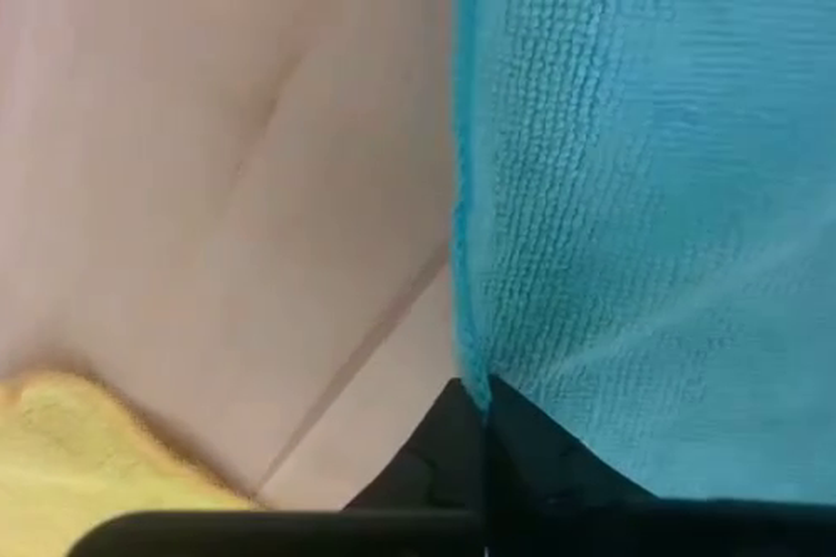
For a straight-on approach to the sky blue towel at [700, 249], shift the end effector 43 millimetres to the right and 30 millimetres up.
To bring the fingertips to the yellow towel at [47, 462], the gripper must move 109 millimetres to the left, 35 millimetres down and 25 millimetres forward.
